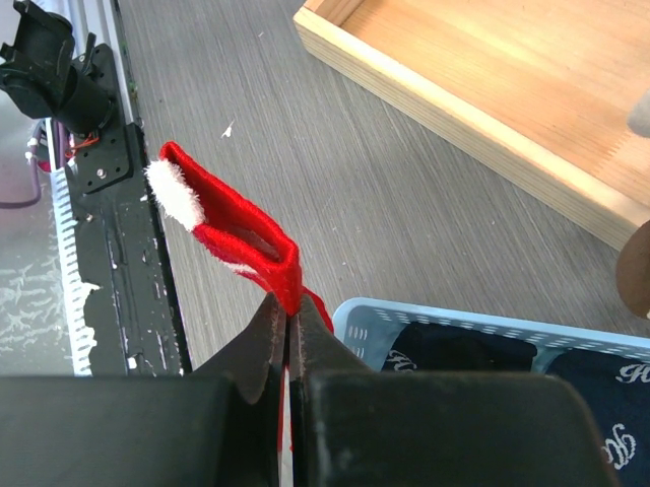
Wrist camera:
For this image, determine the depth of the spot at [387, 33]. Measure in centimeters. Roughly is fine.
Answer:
45 cm
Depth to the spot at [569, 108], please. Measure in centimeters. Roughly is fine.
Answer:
38 cm
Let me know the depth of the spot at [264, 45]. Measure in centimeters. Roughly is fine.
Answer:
49 cm
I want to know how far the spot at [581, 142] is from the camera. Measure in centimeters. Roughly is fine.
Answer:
37 cm
